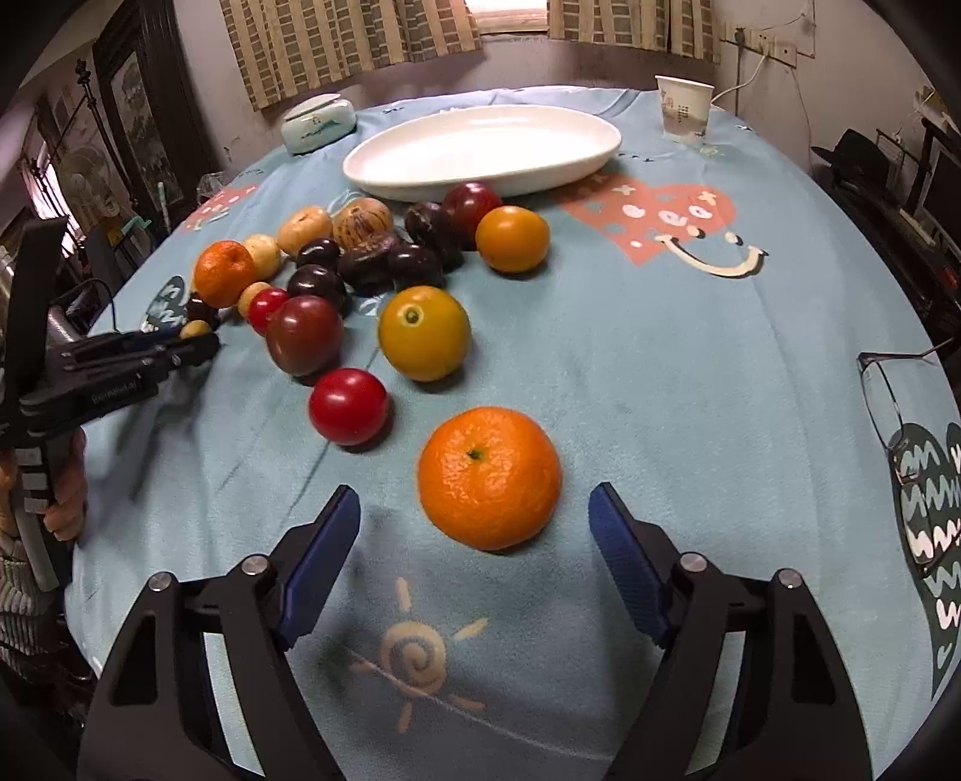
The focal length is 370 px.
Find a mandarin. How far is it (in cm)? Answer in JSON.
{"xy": [490, 477], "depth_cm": 9.9}
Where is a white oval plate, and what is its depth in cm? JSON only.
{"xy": [480, 147], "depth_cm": 32.2}
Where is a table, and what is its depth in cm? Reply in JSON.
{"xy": [690, 373], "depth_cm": 14.1}
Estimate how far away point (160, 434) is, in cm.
17.0
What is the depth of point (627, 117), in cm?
37.8
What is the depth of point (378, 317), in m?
0.196
